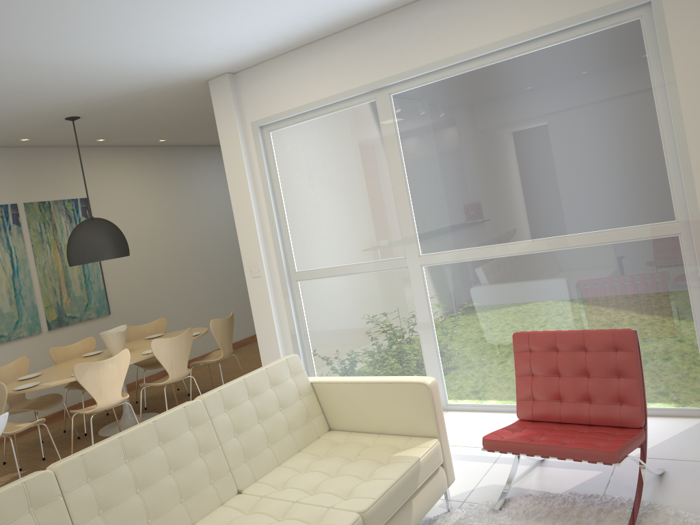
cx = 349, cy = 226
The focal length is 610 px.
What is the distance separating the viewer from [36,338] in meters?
6.89

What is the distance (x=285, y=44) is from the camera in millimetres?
5045

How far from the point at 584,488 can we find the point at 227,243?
7145mm

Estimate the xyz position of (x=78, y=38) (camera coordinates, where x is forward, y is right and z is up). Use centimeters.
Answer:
(407, -183, 127)

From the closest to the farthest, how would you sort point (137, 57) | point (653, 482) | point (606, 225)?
point (653, 482) → point (606, 225) → point (137, 57)

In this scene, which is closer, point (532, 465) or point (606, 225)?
point (532, 465)

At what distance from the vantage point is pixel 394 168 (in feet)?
16.0

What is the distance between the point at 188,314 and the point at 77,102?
3935mm

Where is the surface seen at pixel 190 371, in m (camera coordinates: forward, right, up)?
(5.95, -1.57, -1.42)

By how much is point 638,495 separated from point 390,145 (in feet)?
9.72

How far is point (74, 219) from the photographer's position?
24.5ft

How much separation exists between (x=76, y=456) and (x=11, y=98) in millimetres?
3791

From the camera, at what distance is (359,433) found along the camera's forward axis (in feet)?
11.4

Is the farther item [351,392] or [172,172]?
[172,172]

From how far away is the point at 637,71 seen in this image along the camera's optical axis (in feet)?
12.7

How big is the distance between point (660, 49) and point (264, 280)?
365 centimetres

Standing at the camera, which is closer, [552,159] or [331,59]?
[552,159]

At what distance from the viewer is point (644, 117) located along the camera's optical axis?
12.7ft

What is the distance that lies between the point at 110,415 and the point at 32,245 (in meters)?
2.15

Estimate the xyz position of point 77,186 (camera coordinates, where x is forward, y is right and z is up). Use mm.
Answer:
(7580, -3412, 507)

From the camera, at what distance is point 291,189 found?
18.1 ft

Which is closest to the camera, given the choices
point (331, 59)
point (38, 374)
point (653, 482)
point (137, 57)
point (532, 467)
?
point (653, 482)

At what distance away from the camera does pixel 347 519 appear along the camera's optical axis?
2.52 m
